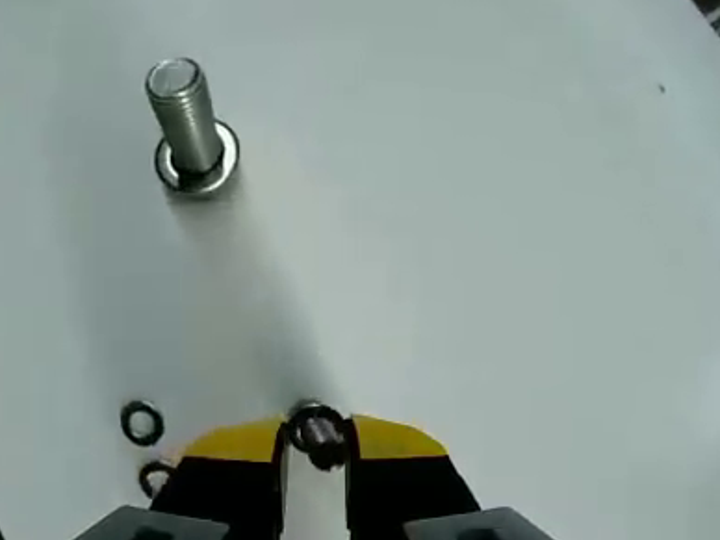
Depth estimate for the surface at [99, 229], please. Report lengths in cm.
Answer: Maybe 14.6 cm.
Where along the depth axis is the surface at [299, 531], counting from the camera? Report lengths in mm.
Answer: Close to 139 mm.
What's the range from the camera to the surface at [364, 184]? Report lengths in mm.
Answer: 178 mm.
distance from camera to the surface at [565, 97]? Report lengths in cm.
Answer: 22.8 cm from the camera.
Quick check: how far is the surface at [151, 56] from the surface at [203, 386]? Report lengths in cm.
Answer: Roughly 17.5 cm in a straight line.
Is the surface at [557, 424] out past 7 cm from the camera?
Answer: Yes
